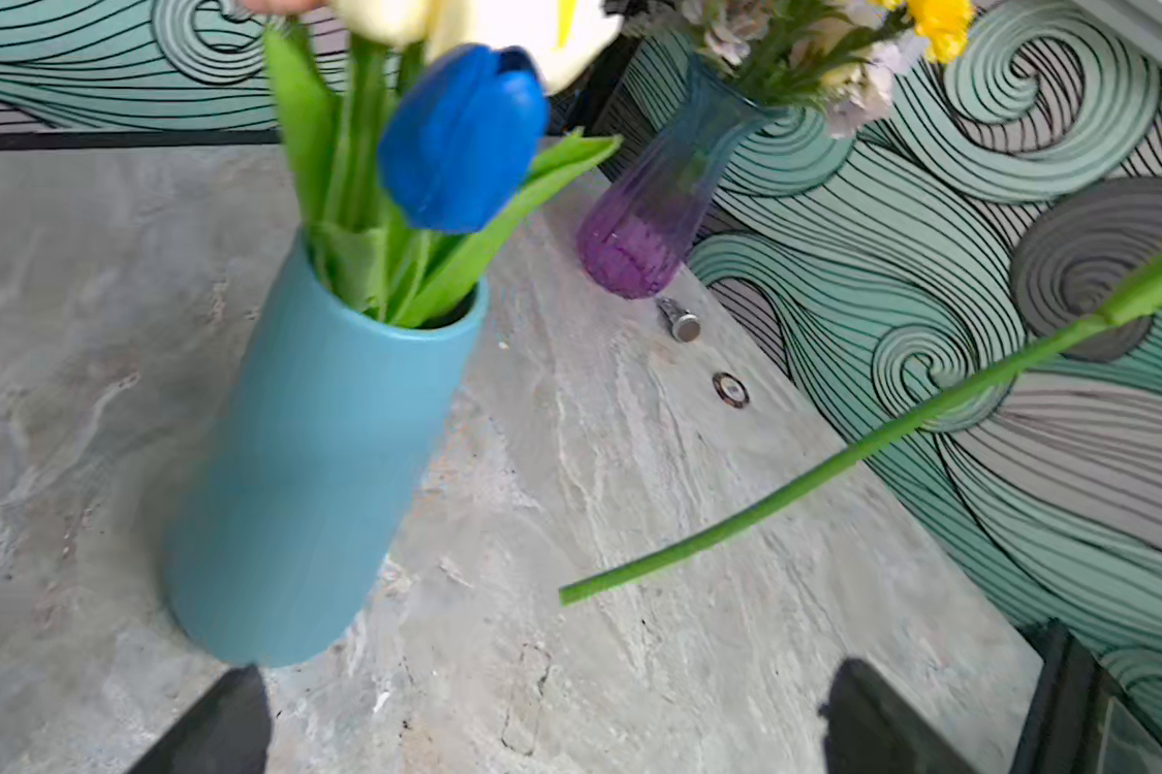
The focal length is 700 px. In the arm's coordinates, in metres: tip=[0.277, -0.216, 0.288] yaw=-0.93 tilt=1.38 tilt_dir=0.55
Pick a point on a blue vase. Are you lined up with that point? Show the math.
Blue vase: at (286, 525)
Spot straight below the gripper: below the image
Gap right in the image ≈ -0.034 m
Gap up in the image ≈ 0.120 m
Image right, in the arm's axes = (cos(yaw), sin(yaw)) = (cos(-0.93), sin(-0.93)) = (0.598, -0.802)
Image up, in the arm's axes = (-sin(yaw), cos(yaw)) = (0.802, 0.598)
Move = gap right × image right + gap up × image up = -0.034 × (0.598, -0.802) + 0.120 × (0.802, 0.598) = (0.076, 0.099) m
New position = tip + move = (0.277, -0.216) + (0.076, 0.099) = (0.353, -0.117) m
Length of the move = √(0.076² + 0.099²) = 0.125 m
Lined up (within 0.02 m)? 0.125 ≥ 0.02, so no
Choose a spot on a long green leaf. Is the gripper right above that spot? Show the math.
Long green leaf: at (575, 152)
Spot straight below the gripper: below the image
Gap right in the image ≈ 0.017 m
Gap up in the image ≈ 0.170 m
Image right, in the arm's axes = (cos(yaw), sin(yaw)) = (cos(-0.93), sin(-0.93)) = (0.598, -0.802)
Image up, in the arm's axes = (-sin(yaw), cos(yaw)) = (0.802, 0.598)
Move = gap right × image right + gap up × image up = 0.017 × (0.598, -0.802) + 0.170 × (0.802, 0.598) = (0.147, 0.088) m
New position = tip + move = (0.277, -0.216) + (0.147, 0.088) = (0.424, -0.128) m
Length of the move = √(0.147² + 0.088²) = 0.171 m
Lined up (within 0.02 m)? 0.171 ≥ 0.02, so no
